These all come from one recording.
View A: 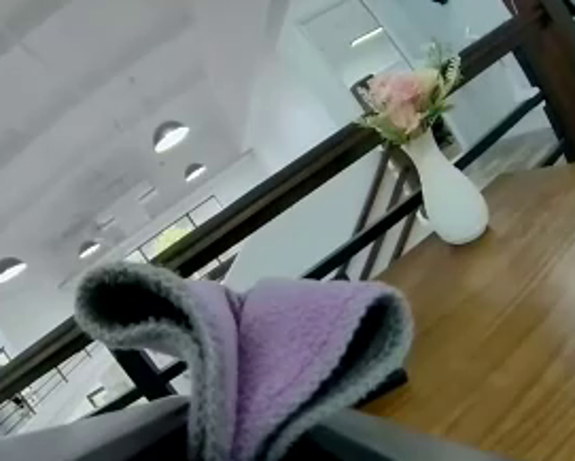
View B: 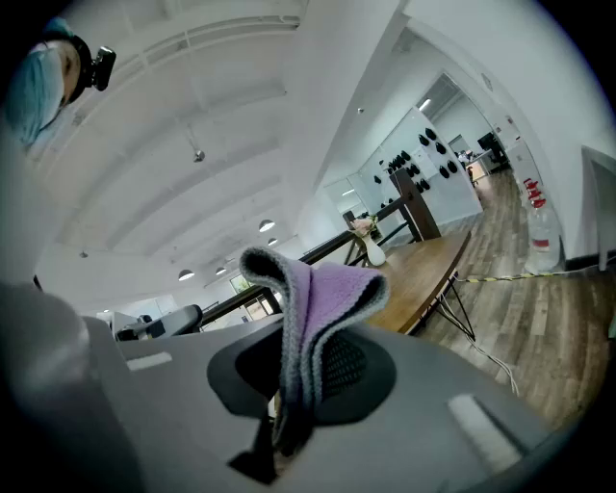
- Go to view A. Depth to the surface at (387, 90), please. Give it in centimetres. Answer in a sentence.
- The surface at (387, 90) is at a depth of 56.3 cm.
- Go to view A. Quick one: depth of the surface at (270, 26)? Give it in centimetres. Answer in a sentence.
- Relative to the camera, the surface at (270, 26) sits at a depth of 285.6 cm.
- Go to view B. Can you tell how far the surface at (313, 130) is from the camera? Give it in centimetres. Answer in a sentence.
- As far as I can tell, the surface at (313, 130) is 233.3 cm from the camera.
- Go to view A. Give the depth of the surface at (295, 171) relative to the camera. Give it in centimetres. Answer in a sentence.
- The estimated depth of the surface at (295, 171) from the camera is 79.4 cm.
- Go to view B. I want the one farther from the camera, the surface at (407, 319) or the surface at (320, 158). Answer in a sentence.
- Of the surface at (407, 319) and the surface at (320, 158), the camera is farther from the surface at (320, 158).
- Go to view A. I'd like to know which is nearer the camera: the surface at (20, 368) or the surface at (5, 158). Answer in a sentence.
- Between the surface at (20, 368) and the surface at (5, 158), the lens is nearest to the surface at (20, 368).
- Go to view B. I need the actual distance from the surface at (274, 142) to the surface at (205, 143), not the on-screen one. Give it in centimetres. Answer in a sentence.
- The surface at (274, 142) and the surface at (205, 143) sit about 180.5 cm from each other.
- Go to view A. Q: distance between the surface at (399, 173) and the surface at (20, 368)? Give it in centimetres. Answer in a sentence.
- From the surface at (399, 173) to the surface at (20, 368) it is 245.0 cm.
